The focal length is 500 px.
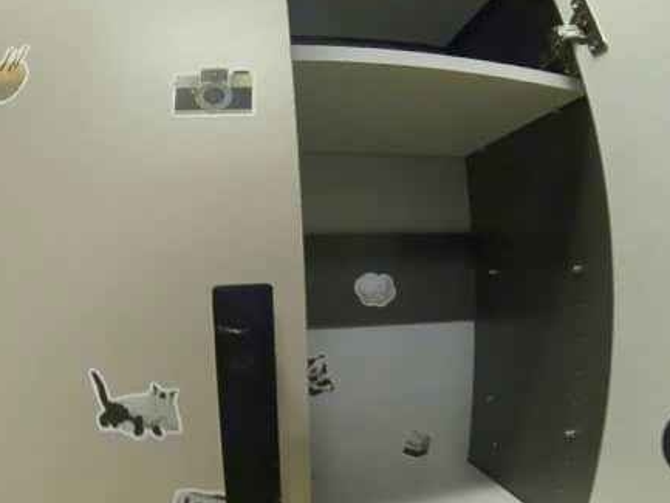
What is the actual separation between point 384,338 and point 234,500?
0.372 m

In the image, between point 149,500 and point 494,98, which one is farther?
point 494,98

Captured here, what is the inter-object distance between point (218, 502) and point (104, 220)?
0.645 ft

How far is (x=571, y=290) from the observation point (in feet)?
1.304

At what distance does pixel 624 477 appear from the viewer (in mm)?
289

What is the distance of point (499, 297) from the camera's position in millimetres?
532

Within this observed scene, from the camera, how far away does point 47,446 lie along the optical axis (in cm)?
23.1

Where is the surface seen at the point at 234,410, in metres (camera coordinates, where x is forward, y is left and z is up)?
(0.219, 0.047, -0.086)

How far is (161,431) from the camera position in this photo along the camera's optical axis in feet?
0.803

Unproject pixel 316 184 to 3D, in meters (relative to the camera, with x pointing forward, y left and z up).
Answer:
(0.566, 0.020, 0.088)

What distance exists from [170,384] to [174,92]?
0.623 ft

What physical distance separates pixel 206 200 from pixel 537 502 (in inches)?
17.43

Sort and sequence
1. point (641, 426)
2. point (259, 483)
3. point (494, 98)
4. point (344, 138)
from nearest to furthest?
point (259, 483) → point (641, 426) → point (494, 98) → point (344, 138)

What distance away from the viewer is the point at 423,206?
1.915 ft

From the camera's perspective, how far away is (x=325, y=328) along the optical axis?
0.560 metres

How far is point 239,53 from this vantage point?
272 mm

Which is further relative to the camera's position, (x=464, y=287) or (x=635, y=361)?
(x=464, y=287)

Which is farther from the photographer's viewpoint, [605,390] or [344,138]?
[344,138]

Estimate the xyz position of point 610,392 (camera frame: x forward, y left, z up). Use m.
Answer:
(0.324, -0.216, -0.111)

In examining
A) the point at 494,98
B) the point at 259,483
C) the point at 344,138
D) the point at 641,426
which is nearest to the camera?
the point at 259,483

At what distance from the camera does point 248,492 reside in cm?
21.6

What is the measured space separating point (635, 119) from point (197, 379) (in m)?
0.347

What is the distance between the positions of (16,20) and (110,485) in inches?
13.89
